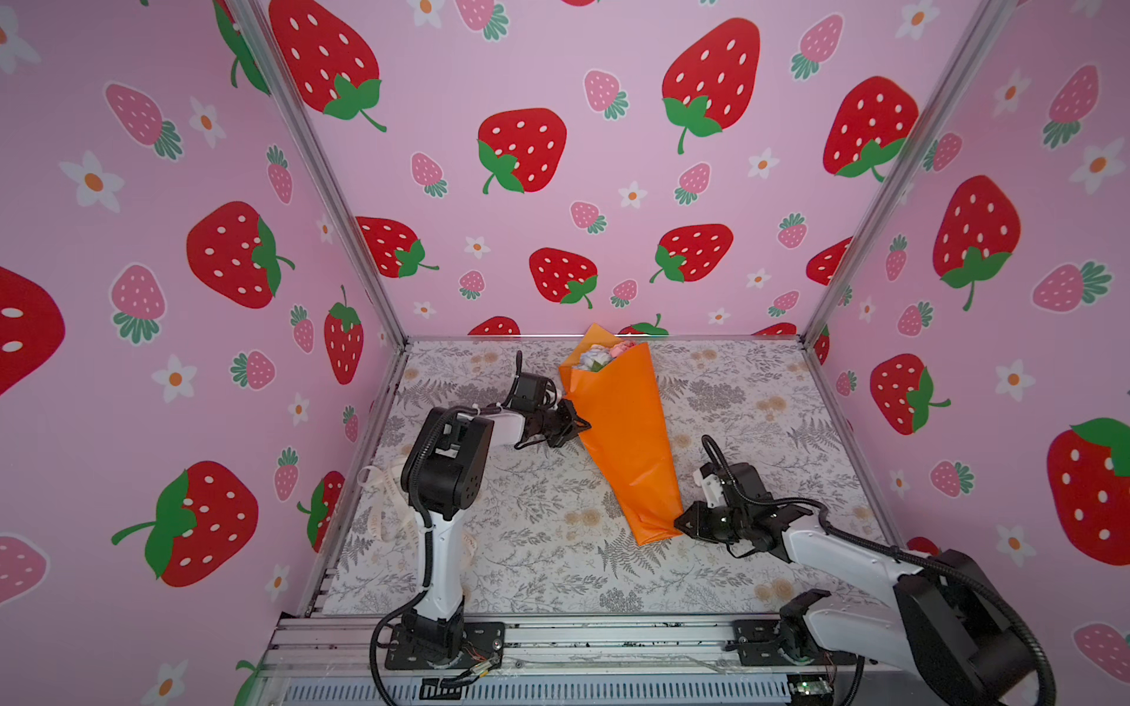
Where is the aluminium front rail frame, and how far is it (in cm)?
(318, 658), 75.0 cm
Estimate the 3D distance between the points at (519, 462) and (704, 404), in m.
0.486
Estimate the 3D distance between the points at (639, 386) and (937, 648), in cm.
73.5
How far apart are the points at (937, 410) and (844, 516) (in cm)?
27.6
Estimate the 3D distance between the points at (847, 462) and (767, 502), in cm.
42.1
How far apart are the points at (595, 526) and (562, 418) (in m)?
0.236
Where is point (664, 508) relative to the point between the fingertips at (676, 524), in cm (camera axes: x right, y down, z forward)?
-2.1, -2.7, 2.3
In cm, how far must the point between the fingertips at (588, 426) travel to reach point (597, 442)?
5.4
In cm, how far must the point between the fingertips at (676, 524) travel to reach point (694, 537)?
9.9
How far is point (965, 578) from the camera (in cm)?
42.2
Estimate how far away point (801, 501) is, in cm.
68.8
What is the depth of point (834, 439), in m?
1.032
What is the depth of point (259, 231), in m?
0.738
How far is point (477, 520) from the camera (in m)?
0.904
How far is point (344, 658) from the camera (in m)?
0.746
